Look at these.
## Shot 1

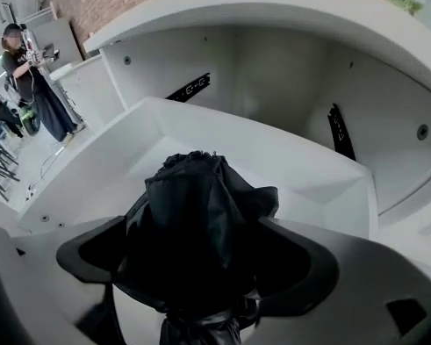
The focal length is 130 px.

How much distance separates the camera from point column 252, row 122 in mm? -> About 144 mm from the camera.
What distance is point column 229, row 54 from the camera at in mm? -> That's 374 mm.
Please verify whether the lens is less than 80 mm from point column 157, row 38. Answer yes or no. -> No.
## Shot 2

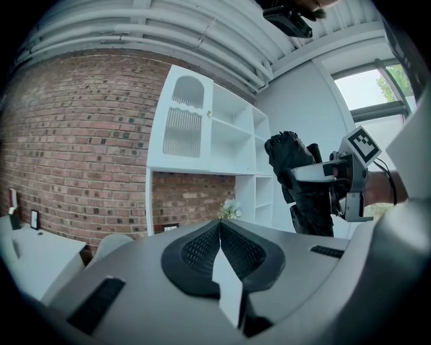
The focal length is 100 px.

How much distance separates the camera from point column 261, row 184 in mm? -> The camera is 996 mm from point column 261, row 184.
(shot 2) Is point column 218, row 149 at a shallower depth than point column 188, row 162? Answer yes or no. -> No.
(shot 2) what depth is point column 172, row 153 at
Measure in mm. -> Around 434 mm.
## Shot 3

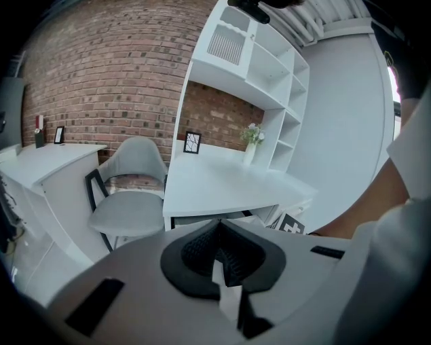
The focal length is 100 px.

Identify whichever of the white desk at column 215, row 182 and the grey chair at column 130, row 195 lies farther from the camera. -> That's the grey chair.
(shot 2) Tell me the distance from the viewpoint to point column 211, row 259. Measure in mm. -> Somewhere near 84 mm.
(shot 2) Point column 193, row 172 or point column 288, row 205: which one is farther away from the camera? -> Point column 288, row 205 is the farther one.
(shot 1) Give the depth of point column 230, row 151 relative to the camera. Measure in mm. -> 185 mm or so.
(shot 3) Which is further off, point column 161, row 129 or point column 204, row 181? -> Point column 161, row 129 is the farther one.
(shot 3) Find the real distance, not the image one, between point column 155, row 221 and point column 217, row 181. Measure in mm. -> They're about 419 mm apart.
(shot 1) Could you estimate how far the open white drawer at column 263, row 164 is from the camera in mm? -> About 172 mm from the camera.
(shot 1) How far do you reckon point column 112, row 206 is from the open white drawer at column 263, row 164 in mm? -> Close to 228 mm.
